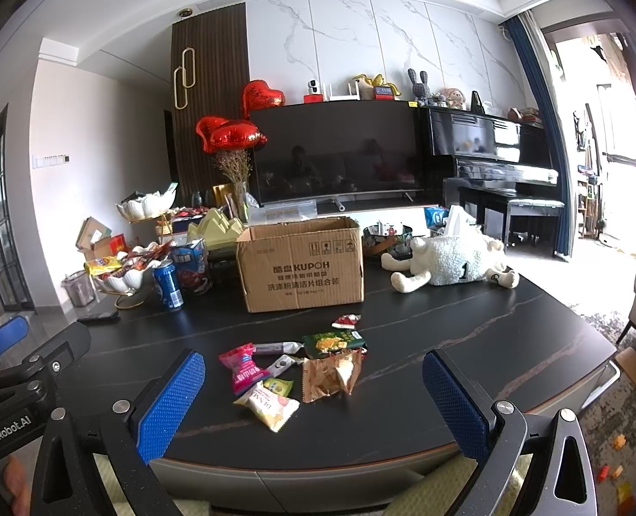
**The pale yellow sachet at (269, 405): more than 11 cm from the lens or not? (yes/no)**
yes

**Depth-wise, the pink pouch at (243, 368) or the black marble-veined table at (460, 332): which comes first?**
the pink pouch

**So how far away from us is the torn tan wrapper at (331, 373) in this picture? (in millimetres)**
300 mm

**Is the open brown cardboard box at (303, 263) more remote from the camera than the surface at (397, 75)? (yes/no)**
no

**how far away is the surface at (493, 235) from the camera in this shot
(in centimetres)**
184.5 cm

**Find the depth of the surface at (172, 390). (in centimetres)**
7.7 cm

